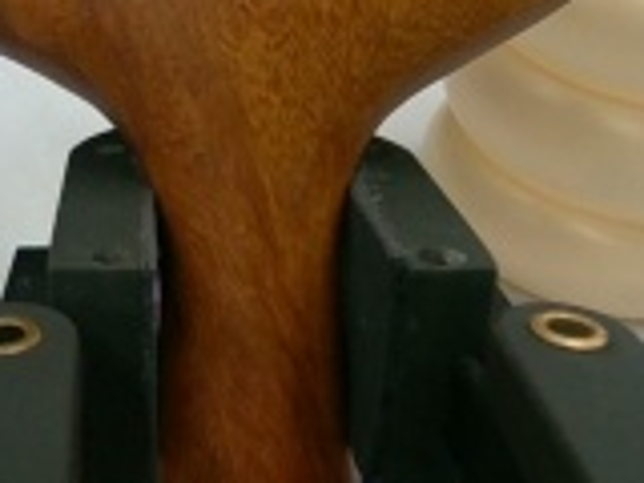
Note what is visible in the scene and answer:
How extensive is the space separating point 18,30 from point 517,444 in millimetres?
61

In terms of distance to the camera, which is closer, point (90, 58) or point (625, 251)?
point (90, 58)

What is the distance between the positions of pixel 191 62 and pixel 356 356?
3.4cm

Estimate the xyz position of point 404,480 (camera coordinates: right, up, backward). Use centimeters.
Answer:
(0.7, -2.3, -8.6)

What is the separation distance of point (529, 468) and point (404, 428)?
0.057 feet

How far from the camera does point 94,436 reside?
0.258ft

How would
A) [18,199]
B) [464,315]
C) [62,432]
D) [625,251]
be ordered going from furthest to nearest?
[18,199] → [625,251] → [464,315] → [62,432]

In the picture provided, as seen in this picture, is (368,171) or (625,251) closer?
(368,171)

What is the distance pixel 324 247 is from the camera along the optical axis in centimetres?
9.2

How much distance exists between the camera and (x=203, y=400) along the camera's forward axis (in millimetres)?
88

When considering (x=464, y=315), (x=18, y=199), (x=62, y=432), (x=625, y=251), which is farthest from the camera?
(x=18, y=199)

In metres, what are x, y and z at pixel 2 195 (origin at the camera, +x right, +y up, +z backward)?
(-0.101, 0.014, -0.263)

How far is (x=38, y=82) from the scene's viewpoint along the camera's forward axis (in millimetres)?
315

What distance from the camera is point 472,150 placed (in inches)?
9.87

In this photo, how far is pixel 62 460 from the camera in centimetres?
5.7

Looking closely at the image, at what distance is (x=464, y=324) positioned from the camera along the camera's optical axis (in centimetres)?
8.0

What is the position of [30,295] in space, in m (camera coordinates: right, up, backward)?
(-0.030, -0.006, -0.086)

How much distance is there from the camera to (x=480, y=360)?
8.1 cm

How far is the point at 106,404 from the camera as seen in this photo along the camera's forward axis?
78mm

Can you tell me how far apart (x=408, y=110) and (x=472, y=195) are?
0.09m

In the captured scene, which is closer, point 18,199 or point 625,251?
point 625,251

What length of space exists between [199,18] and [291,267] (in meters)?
0.03
